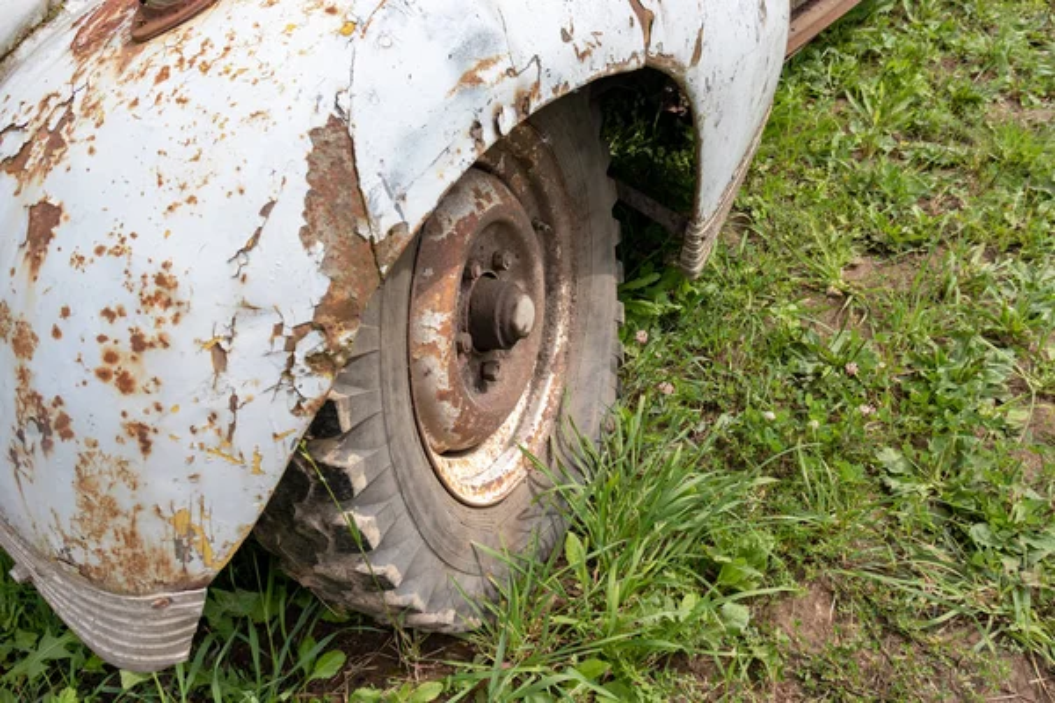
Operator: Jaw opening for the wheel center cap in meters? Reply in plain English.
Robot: Just about 0.08 m.
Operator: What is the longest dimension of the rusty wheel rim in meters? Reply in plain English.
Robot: Probably 0.46 m.
